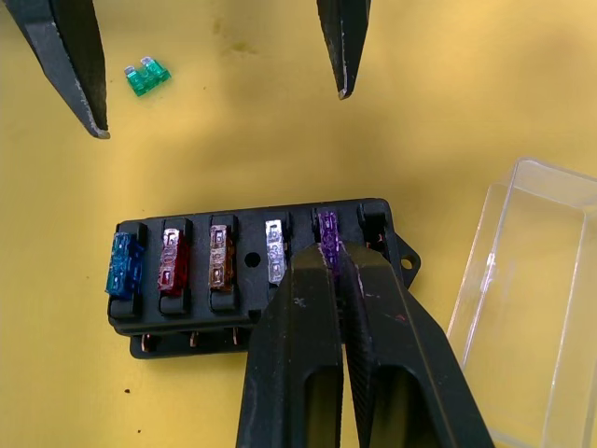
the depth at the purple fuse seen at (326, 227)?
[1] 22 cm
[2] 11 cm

2

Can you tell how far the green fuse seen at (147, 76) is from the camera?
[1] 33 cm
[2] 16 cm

2

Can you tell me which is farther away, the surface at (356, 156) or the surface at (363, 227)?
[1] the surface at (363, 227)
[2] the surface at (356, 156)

2

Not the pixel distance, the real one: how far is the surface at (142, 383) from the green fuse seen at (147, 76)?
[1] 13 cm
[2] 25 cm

1

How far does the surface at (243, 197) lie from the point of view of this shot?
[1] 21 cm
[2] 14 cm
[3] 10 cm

2

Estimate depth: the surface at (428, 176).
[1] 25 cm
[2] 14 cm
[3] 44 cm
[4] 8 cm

2

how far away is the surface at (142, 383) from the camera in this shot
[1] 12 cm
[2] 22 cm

1

